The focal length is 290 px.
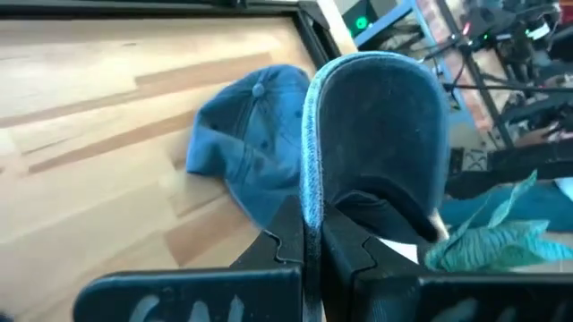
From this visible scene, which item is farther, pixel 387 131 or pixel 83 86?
pixel 83 86

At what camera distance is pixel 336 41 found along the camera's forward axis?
601 millimetres

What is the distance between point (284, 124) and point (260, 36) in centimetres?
18.3

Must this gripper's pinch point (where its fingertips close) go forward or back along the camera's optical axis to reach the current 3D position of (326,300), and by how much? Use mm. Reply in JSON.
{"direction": "back", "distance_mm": 27}

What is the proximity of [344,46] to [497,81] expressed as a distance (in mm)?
1331

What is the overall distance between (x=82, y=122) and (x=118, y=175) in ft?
0.195

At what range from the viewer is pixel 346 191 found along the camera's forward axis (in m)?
0.175

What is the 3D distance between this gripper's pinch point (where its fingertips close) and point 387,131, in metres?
0.087

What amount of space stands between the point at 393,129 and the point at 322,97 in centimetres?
6.9

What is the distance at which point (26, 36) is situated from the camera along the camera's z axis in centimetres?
26.5

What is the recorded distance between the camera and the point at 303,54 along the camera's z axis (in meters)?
0.534

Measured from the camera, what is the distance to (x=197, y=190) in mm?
326

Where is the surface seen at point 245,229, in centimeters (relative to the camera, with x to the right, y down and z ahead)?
(-5.2, 7.9, 34.9)

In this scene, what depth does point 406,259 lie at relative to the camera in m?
0.064

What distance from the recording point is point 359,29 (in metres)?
1.763

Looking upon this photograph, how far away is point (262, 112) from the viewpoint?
0.386m

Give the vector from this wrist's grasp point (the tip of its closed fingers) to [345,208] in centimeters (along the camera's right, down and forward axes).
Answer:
(2.3, 0.8, 6.3)

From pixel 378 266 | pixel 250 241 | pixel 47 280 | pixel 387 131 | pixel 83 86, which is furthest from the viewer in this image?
pixel 250 241

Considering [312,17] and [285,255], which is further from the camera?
[312,17]

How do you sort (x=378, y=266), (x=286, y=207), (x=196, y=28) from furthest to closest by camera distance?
(x=196, y=28) → (x=286, y=207) → (x=378, y=266)

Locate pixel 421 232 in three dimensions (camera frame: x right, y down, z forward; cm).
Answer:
(7.7, 4.0, 16.8)

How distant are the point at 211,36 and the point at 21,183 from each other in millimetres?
285

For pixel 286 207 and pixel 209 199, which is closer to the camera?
pixel 286 207

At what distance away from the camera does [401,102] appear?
16.2 cm

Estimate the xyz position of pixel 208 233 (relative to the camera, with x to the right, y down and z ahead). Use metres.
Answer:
(-0.089, 0.077, 0.319)

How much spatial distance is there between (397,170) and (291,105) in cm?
23.5

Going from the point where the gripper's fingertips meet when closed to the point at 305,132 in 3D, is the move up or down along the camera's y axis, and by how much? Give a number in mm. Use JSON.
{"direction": "up", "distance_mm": 30}
